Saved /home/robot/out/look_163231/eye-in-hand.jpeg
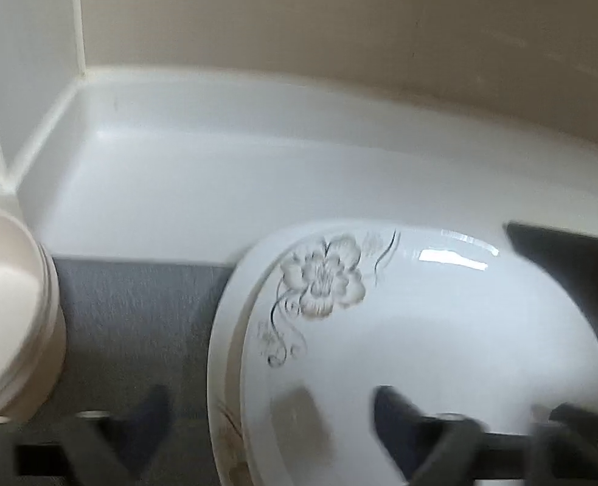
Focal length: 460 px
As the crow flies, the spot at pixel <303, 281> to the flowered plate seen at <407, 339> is 6.8 cm.
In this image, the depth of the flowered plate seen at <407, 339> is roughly 24.4 cm.
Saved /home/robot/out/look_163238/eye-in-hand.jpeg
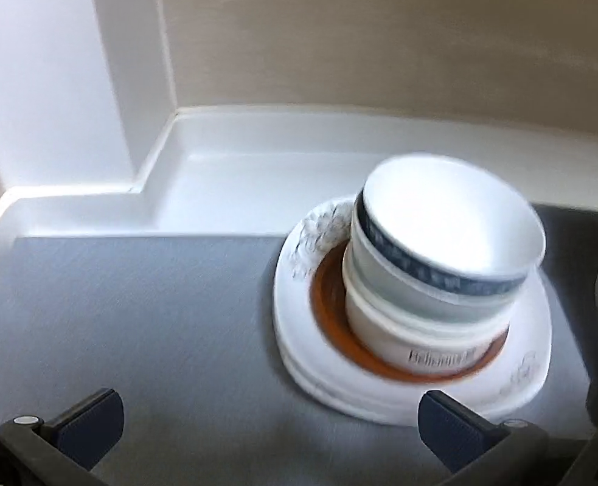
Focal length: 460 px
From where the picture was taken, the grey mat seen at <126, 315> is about 34.4 cm away.
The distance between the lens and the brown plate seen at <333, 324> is 31.2 cm.
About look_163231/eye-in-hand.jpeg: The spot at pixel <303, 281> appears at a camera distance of 24.2 cm.
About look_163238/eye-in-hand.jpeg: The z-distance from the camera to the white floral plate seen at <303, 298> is 33.1 cm.
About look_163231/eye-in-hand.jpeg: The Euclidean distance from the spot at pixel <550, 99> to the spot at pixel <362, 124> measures 19.7 cm.
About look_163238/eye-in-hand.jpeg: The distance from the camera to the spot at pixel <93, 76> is 32.6 cm.
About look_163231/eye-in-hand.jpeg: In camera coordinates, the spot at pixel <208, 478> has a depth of 18.5 cm.
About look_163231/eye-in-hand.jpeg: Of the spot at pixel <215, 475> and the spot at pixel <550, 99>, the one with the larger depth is the spot at pixel <550, 99>.
